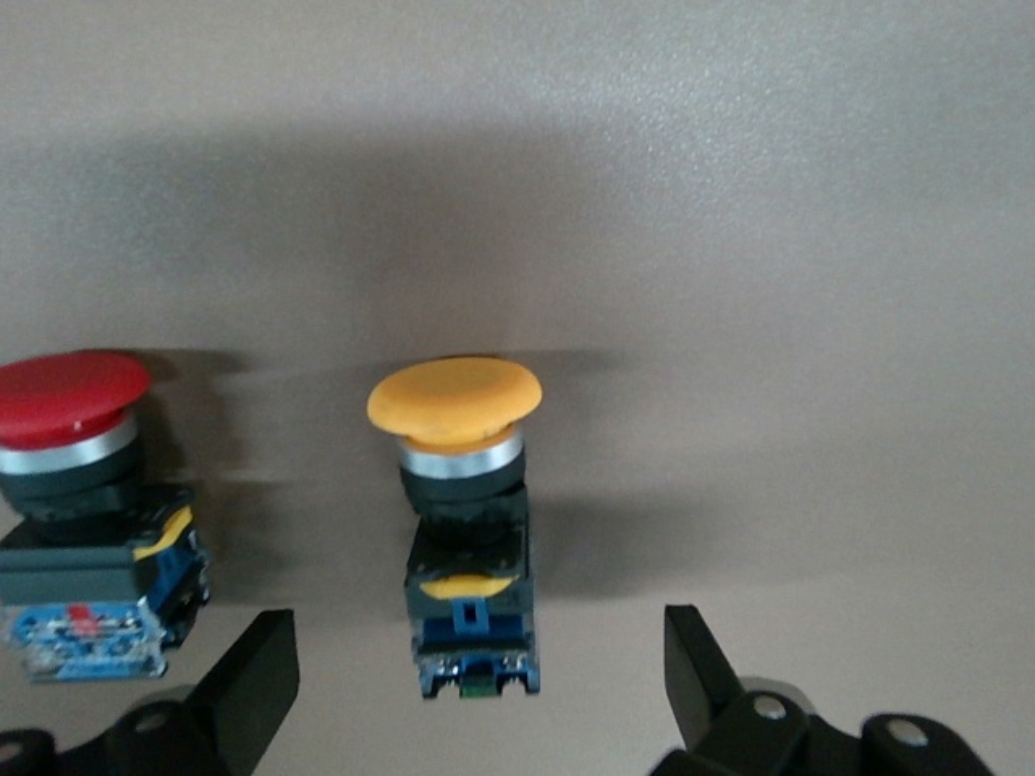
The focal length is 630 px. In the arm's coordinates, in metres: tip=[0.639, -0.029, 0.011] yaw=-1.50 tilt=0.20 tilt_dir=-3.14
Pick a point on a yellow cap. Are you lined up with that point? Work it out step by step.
Yellow cap: pixel (443, 403)
Going straight down, the gripper lands at: (480, 618)
Gap right in the image ≈ -0.005 m
Gap up in the image ≈ 0.062 m
Image right, in the arm's axes = (cos(yaw), sin(yaw)) = (cos(-1.50), sin(-1.50)) = (0.071, -0.997)
Image up, in the arm's axes = (-sin(yaw), cos(yaw)) = (0.997, 0.071)
Move = gap right × image right + gap up × image up = -0.005 × (0.071, -0.997) + 0.062 × (0.997, 0.071) = (0.061, 0.009) m
New position = tip + move = (0.639, -0.029) + (0.061, 0.009) = (0.700, -0.020) m
Length of the move = √(0.061² + 0.009²) = 0.062 m
Lined up (within 0.02 m)? 0.062 ≥ 0.02, so no
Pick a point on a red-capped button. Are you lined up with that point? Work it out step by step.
Red-capped button: pixel (59, 400)
Going straight down, the gripper lands at: (480, 618)
Gap right in the image ≈ -0.089 m
Gap up in the image ≈ 0.064 m
Image right, in the arm's axes = (cos(yaw), sin(yaw)) = (cos(-1.50), sin(-1.50)) = (0.071, -0.997)
Image up, in the arm's axes = (-sin(yaw), cos(yaw)) = (0.997, 0.071)
Move = gap right × image right + gap up × image up = -0.089 × (0.071, -0.997) + 0.064 × (0.997, 0.071) = (0.057, 0.093) m
New position = tip + move = (0.639, -0.029) + (0.057, 0.093) = (0.696, 0.064) m
Length of the move = √(0.057² + 0.093²) = 0.109 m
Lined up (within 0.02 m)? 0.109 ≥ 0.02, so no
